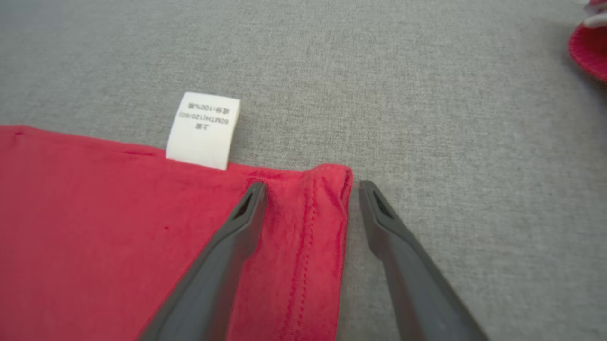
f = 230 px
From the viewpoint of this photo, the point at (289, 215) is 9.6 cm away.
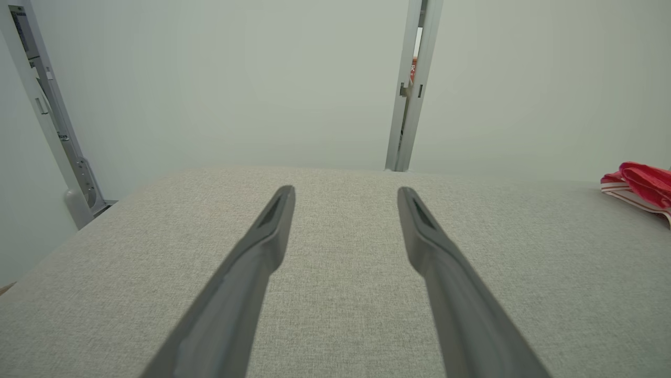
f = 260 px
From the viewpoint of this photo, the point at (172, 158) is 80.4 cm away.
